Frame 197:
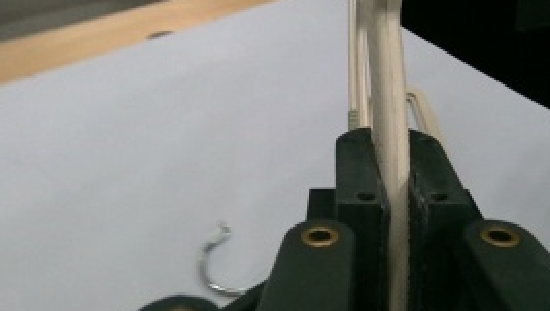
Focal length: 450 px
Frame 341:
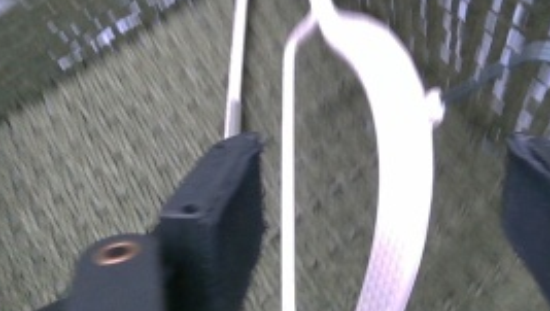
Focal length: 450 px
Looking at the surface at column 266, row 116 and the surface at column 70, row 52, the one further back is the surface at column 70, row 52.
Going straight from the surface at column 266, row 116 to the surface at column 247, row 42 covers 5.8 centimeters.
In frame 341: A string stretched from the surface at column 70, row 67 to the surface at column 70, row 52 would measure 1.1 centimeters.
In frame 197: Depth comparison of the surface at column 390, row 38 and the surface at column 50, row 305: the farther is the surface at column 50, row 305.
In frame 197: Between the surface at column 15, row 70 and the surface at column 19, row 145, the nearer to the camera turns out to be the surface at column 19, row 145.
